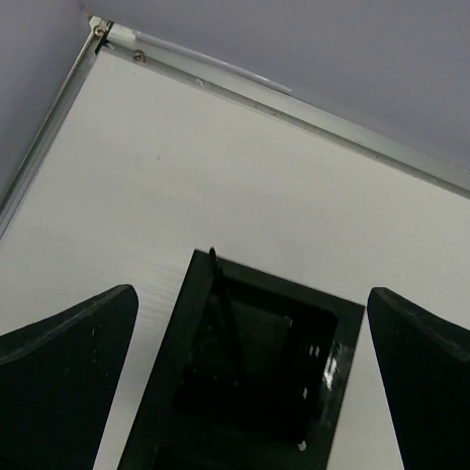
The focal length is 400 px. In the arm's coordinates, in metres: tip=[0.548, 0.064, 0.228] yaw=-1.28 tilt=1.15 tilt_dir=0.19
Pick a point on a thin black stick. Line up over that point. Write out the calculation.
Thin black stick: pixel (215, 278)
Where the gripper would land: (224, 315)
Offset right in the image: about -0.008 m
Offset up in the image: about 0.019 m
Image right, in the arm's axes = (cos(yaw), sin(yaw)) = (cos(-1.28), sin(-1.28)) = (0.287, -0.958)
Image up, in the arm's axes = (-sin(yaw), cos(yaw)) = (0.958, 0.287)
Move = offset right * image right + offset up * image up = -0.008 * (0.287, -0.958) + 0.019 * (0.958, 0.287) = (0.016, 0.013) m
Goal = tip + move = (0.548, 0.064) + (0.016, 0.013) = (0.564, 0.077) m
Distance to move = sqrt(0.016^2 + 0.013^2) = 0.021 m
Lined up already (within 0.02 m)? 0.021 >= 0.02, so no
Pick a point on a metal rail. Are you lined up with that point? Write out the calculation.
Metal rail: pixel (352, 125)
Where the gripper would land: (224, 315)
Offset right in the image: about 0.141 m
Offset up in the image: about 0.212 m
Image right, in the arm's axes = (cos(yaw), sin(yaw)) = (cos(-1.28), sin(-1.28)) = (0.287, -0.958)
Image up, in the arm's axes = (-sin(yaw), cos(yaw)) = (0.958, 0.287)
Move = offset right * image right + offset up * image up = 0.141 * (0.287, -0.958) + 0.212 * (0.958, 0.287) = (0.244, -0.074) m
Goal = tip + move = (0.548, 0.064) + (0.244, -0.074) = (0.792, -0.010) m
Distance to move = sqrt(0.244^2 + (-0.074)^2) = 0.255 m
Lined up (within 0.02 m)? 0.255 >= 0.02, so no
